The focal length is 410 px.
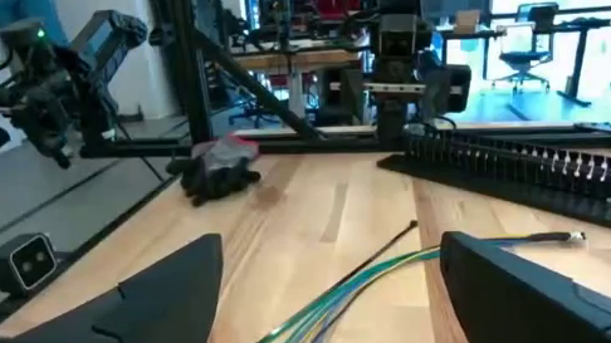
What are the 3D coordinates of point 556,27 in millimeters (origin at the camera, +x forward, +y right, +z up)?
(3351, 2055, 1182)

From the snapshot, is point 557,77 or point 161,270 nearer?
point 161,270

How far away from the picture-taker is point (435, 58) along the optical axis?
0.57 metres

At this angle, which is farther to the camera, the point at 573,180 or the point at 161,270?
the point at 573,180

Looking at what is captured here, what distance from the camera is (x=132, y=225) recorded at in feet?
1.67

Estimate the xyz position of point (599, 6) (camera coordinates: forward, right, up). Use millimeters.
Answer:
(3326, 2388, 1337)

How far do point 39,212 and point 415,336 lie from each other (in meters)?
2.48

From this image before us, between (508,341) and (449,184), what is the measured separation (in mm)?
477

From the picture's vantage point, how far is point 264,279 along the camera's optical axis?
1.234 ft

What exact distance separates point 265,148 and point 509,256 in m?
0.63

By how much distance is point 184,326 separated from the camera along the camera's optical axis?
78 millimetres

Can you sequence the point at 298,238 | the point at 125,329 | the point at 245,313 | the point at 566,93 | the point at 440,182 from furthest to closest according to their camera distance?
the point at 566,93 > the point at 440,182 > the point at 298,238 > the point at 245,313 > the point at 125,329

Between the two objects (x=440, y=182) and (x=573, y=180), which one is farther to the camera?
(x=440, y=182)

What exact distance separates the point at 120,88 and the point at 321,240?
145.30 inches

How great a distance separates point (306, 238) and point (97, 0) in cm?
396.6

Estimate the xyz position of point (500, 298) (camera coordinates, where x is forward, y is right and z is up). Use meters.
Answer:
(0.080, 0.039, -0.025)

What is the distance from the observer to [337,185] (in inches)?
22.39

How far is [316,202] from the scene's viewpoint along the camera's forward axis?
1.711 feet

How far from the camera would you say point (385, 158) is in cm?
63.2

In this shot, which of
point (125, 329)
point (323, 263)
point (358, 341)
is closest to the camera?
point (125, 329)

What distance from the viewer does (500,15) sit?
3.38m

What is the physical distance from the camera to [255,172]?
58.0 centimetres

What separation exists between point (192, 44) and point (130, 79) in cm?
328.1
